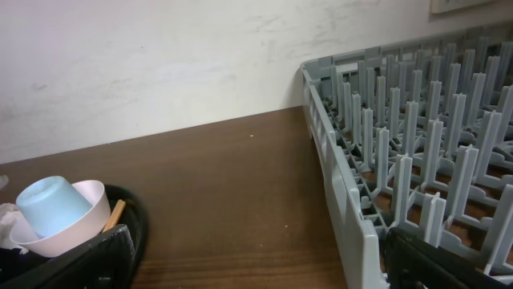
If the cup had to be moved to sit on the centre marker, should it go right or left? Right.
Which image half, right or left, should the arm drop a lid in so it is on the other side from the cup? Right.
